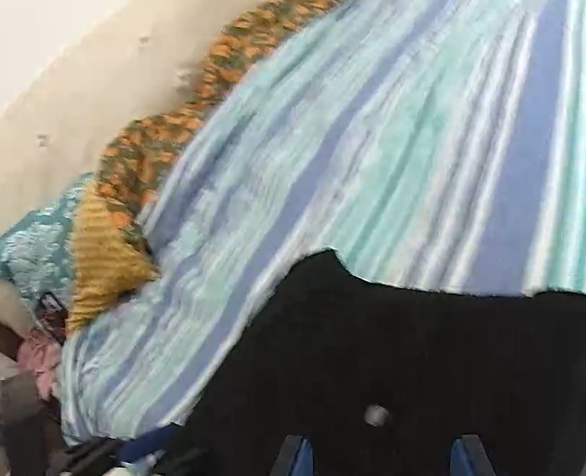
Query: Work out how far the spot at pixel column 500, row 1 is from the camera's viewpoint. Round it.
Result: roughly 27in
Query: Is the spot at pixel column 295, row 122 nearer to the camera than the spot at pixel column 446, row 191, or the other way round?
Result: the spot at pixel column 446, row 191
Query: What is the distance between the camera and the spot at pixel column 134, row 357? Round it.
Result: roughly 24in
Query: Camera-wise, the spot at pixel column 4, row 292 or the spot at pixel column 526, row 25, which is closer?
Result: the spot at pixel column 526, row 25
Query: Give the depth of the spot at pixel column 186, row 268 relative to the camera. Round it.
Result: roughly 27in
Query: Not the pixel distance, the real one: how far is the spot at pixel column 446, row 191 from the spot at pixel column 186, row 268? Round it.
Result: roughly 17in
